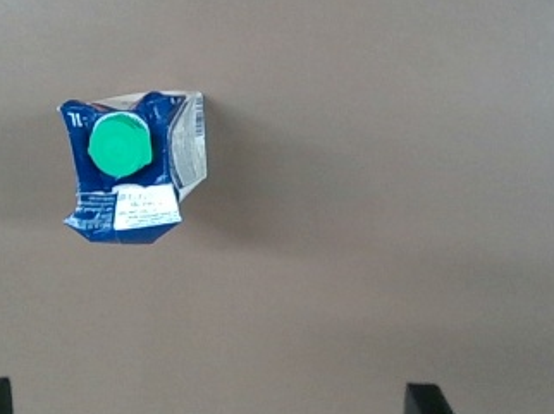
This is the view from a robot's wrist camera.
Measured from the camera, point (224, 325) is 573 mm away.
distance from point (510, 28) to point (396, 335) is roughly 273 mm
The real-world distance between point (224, 325) and point (35, 28) is approximately 291 mm.
